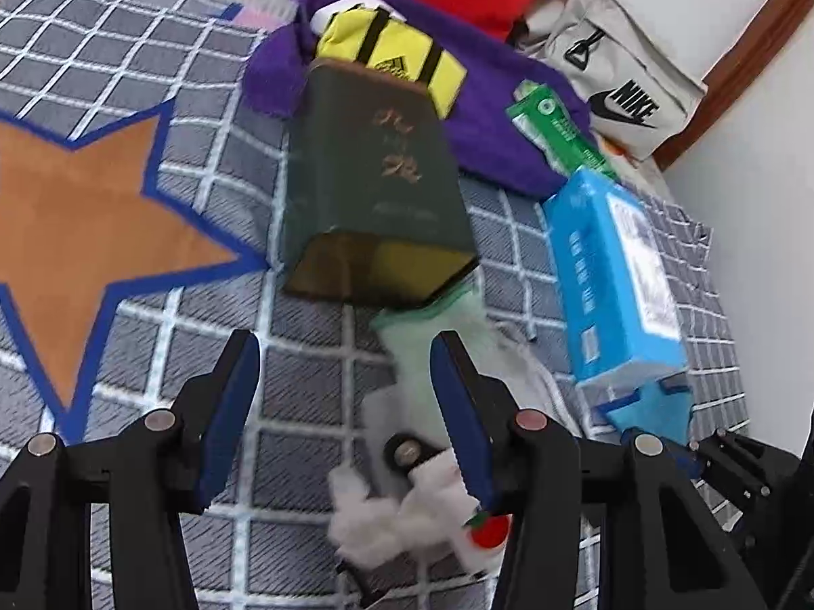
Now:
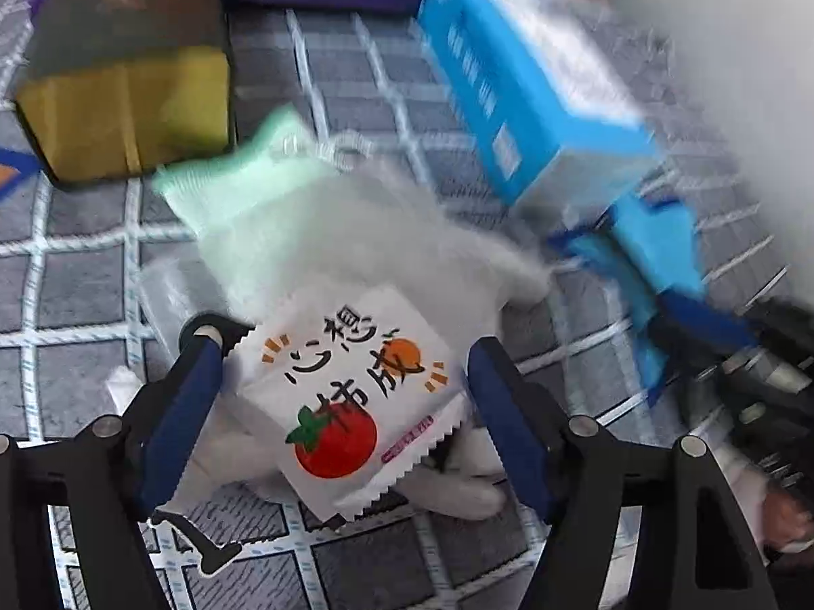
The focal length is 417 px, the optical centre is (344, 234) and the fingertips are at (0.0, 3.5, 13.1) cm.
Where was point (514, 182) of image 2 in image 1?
[589, 368]
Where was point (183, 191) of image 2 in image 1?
[396, 333]
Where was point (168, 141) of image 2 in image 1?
[388, 289]
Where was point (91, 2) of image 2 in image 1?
[374, 156]
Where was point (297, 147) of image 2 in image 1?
[473, 317]
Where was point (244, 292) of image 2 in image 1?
[439, 423]
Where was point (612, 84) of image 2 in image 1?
[671, 305]
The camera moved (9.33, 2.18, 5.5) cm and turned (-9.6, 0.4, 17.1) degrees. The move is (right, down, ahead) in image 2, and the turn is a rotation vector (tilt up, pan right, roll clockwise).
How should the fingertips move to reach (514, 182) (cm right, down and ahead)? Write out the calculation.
In image 1: (589, 368)
Lens distortion: too large to triangulate
Estimated depth ≈ 18.1 cm
Right of the camera ≈ 7.9 cm
Down from the camera ≈ -2.4 cm
Offset = (right, down, depth) − fingertips = (7.9, -2.4, 18.1) − (0.0, 3.5, 13.1) = (7.9, -5.9, 5.0) cm
Between the fingers? no
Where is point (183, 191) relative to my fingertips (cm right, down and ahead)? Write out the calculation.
In image 1: (396, 333)
Lens distortion: small
Corrected for the turn = (396, 333) rotated by (9.6, -0.4, -17.1) degrees = (408, 244)
Disparity in x = 408 − 183 = 225 px
Pixels from centre = 408 − 344 = 64 px
Depth = (focal length × move right − pixels from centre × move ahead) / disparity = (417 × 9.33 − 64 × 5.5) / 225 = (3890.61 − 352) / 225 = 3538.61 / 225 = 15.7 cm
Right of the camera ≈ -6.4 cm
Down from the camera ≈ -1.7 cm
Offset = (right, down, depth) − fingertips = (-6.4, -1.7, 15.7) − (0.0, 3.5, 13.1) = (-6.4, -5.2, 2.6) cm
Between the fingers? no
